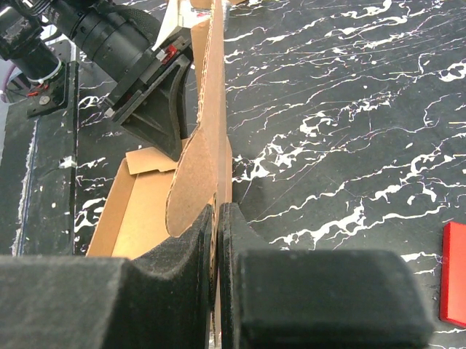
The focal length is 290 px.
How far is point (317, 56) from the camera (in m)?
0.42
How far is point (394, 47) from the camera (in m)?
0.40
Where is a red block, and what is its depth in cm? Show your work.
Location: (453, 269)
Opposite edges: (452, 222), (452, 323)
Apparent span = 323 − 222 = 101 px
Physical span ≈ 8.6 cm
Distance from the camera = focal length × physical span ÷ apparent span = 290 × 8.6 ÷ 101 = 24.7 cm
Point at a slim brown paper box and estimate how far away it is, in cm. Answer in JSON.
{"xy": [159, 195], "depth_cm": 33.5}
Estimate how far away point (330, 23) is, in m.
0.45
